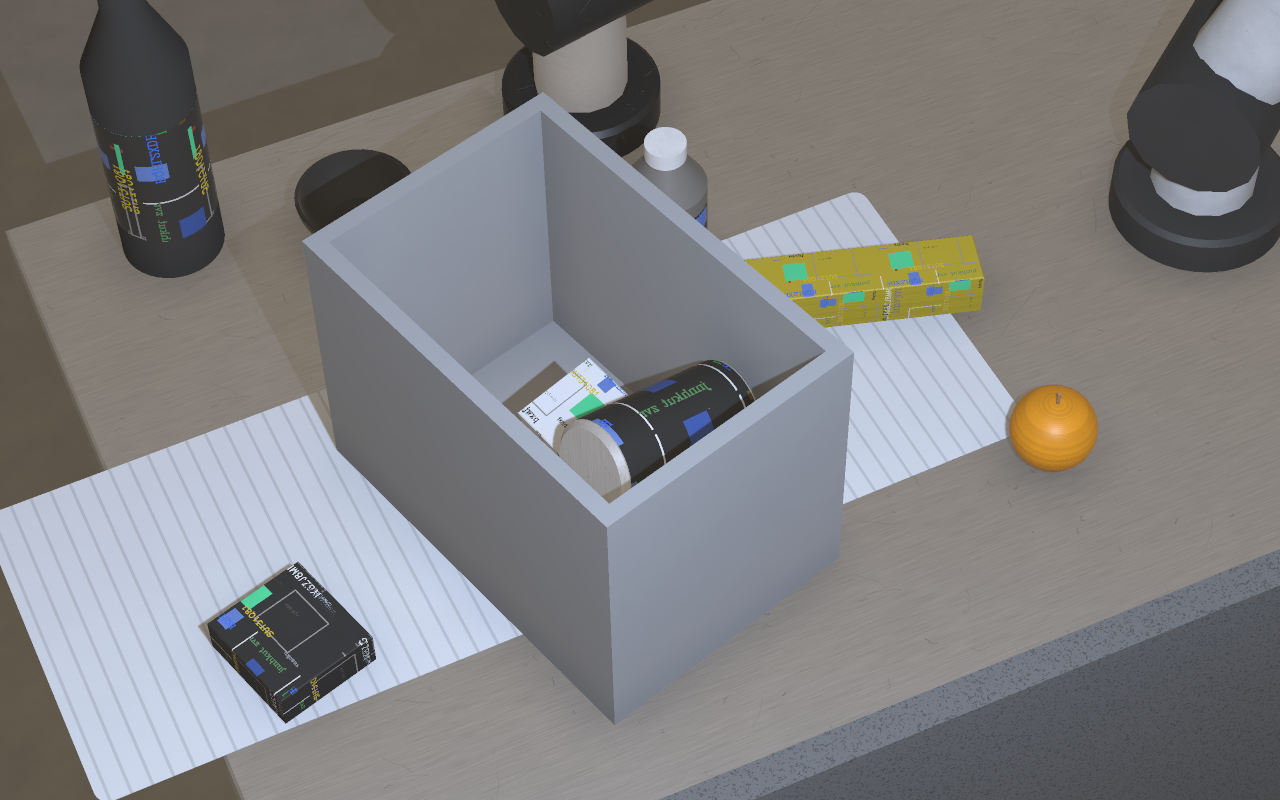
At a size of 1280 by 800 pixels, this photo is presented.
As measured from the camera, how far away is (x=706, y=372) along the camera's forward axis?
1771 millimetres

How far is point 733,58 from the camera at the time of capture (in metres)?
2.164

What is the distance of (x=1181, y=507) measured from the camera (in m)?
1.888

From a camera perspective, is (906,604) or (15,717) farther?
(15,717)

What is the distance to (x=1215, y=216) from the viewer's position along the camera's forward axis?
6.584 feet

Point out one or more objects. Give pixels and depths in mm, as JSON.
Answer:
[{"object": "can", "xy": [652, 426], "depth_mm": 1723}]

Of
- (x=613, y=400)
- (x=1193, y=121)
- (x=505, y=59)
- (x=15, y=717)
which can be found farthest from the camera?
(x=505, y=59)

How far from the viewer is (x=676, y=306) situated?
1.824 metres

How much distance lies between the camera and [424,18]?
3259mm

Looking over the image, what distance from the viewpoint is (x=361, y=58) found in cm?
321.9

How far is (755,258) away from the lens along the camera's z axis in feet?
6.671

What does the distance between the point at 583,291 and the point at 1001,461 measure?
0.315m

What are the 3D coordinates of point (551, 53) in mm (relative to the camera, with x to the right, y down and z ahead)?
(-66, -257, 2040)

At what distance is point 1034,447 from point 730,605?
24.7 cm

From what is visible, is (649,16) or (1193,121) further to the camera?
(649,16)

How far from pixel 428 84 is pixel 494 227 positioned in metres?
1.350

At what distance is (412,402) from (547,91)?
1.324 ft

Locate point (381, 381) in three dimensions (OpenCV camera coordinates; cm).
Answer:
(-16.7, -1.2, 178.1)
